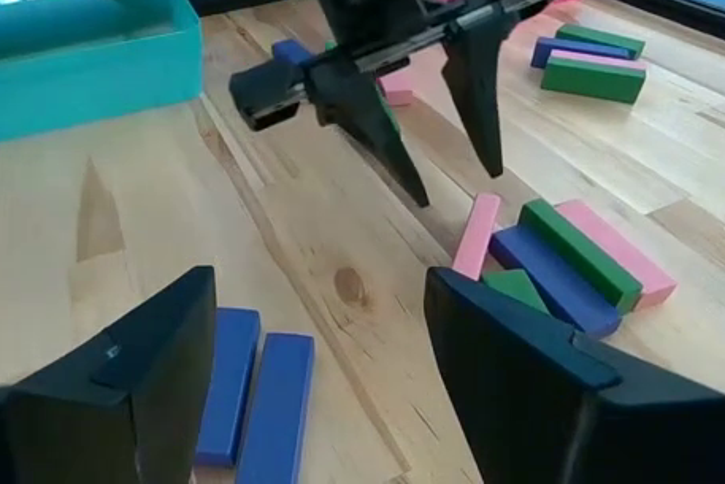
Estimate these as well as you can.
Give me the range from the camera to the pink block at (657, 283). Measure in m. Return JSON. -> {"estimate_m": 0.264}
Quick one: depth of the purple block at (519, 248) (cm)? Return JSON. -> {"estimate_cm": 29.3}
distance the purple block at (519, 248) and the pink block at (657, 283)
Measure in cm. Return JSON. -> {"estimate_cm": 6.7}
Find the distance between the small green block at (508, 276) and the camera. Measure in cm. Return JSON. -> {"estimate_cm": 27.7}
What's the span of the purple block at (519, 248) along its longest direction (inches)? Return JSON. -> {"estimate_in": 3.0}
